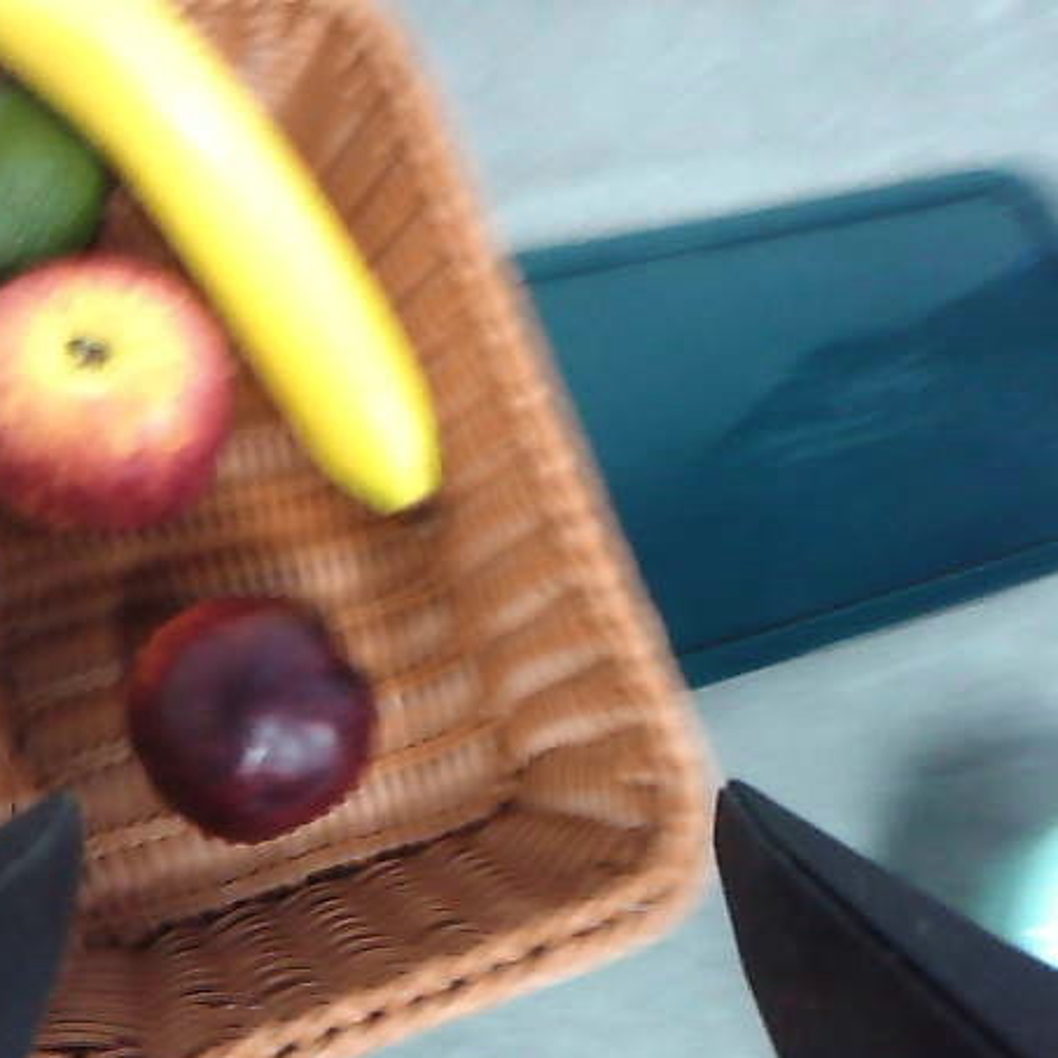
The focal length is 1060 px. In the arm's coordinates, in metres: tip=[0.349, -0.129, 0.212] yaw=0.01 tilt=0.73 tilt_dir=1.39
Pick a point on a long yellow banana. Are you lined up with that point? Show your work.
Long yellow banana: at (211, 223)
Spot straight below the gripper: (305, 900)
Gap right in the image ~ -0.033 m
Gap up in the image ~ 0.171 m
Image right, in the arm's axes = (cos(yaw), sin(yaw)) = (cos(0.01), sin(0.01)) = (1.000, 0.010)
Image up, in the arm's axes = (-sin(yaw), cos(yaw)) = (-0.010, 1.000)
Move = gap right * image right + gap up * image up = -0.033 * (1.000, 0.010) + 0.171 * (-0.010, 1.000) = (-0.035, 0.171) m
Goal = tip + move = (0.349, -0.129) + (-0.035, 0.171) = (0.314, 0.042) m
Length of the move = sqrt((-0.035)**2 + 0.171**2) = 0.175 m
Lined up (within 0.02 m)? 0.175 >= 0.02, so no
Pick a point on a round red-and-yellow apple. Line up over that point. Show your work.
Round red-and-yellow apple: at (89, 386)
Spot straight below the gripper: (305, 900)
Gap right in the image ~ -0.059 m
Gap up in the image ~ 0.113 m
Image right, in the arm's axes = (cos(yaw), sin(yaw)) = (cos(0.01), sin(0.01)) = (1.000, 0.010)
Image up, in the arm's axes = (-sin(yaw), cos(yaw)) = (-0.010, 1.000)
Move = gap right * image right + gap up * image up = -0.059 * (1.000, 0.010) + 0.113 * (-0.010, 1.000) = (-0.060, 0.112) m
Goal = tip + move = (0.349, -0.129) + (-0.060, 0.112) = (0.289, -0.017) m
Length of the move = sqrt((-0.060)**2 + 0.112**2) = 0.127 m
Lined up to begin with (within 0.02 m)? 0.127 >= 0.02, so no
